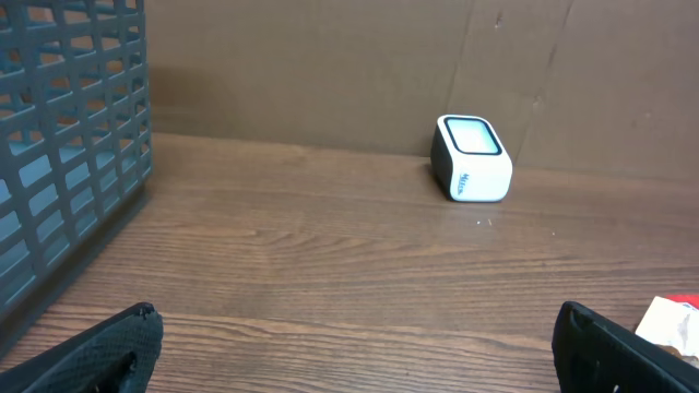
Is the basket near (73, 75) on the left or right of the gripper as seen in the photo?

left

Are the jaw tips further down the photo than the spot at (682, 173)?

yes

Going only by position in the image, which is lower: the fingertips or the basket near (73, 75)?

the fingertips

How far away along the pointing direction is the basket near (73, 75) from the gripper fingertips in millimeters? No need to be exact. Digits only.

197

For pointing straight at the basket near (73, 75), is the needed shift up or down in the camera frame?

up

